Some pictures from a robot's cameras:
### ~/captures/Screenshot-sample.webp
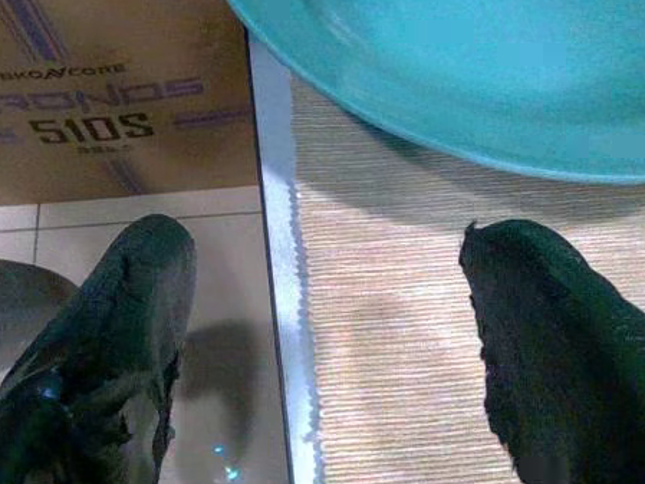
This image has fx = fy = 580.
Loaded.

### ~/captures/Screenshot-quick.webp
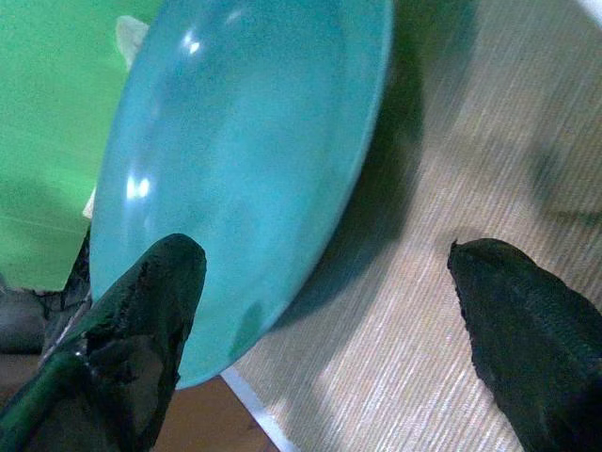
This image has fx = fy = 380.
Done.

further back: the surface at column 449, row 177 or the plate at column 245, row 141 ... plate at column 245, row 141
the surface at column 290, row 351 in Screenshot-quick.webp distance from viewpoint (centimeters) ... 15.0
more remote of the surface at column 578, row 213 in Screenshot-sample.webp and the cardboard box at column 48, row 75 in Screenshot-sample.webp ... cardboard box at column 48, row 75 in Screenshot-sample.webp
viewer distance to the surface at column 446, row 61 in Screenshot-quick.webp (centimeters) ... 12.5
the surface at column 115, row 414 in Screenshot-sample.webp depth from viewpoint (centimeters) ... 6.6
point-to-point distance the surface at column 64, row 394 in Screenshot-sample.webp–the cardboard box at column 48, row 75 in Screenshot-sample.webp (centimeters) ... 61.8
